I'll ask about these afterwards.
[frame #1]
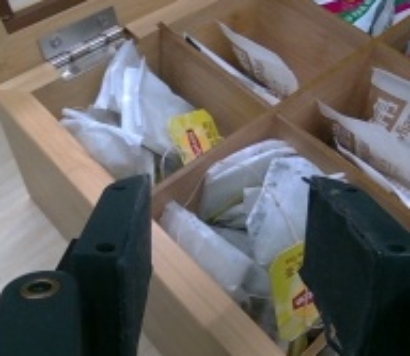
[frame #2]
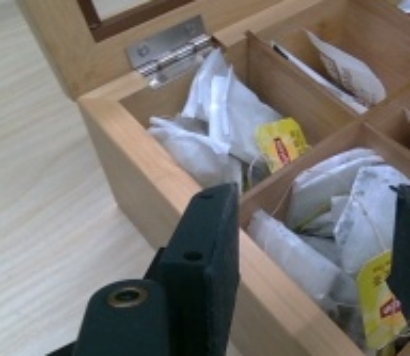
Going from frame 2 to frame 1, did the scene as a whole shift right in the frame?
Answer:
No
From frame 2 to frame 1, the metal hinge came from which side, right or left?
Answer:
Right
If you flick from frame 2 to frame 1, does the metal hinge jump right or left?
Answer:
Left
